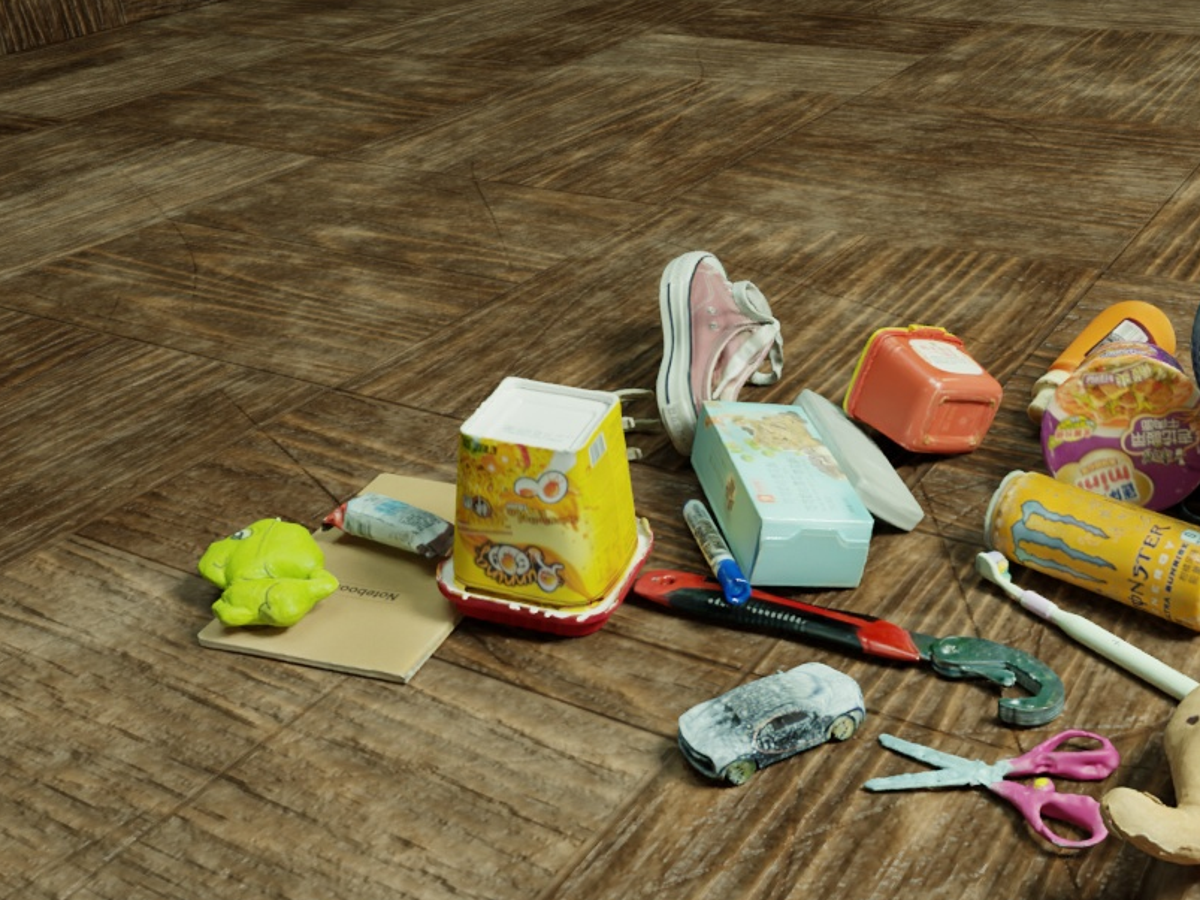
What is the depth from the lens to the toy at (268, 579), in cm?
85.1
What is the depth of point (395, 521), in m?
0.89
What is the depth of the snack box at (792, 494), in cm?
89.9
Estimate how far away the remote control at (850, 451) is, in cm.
95.0
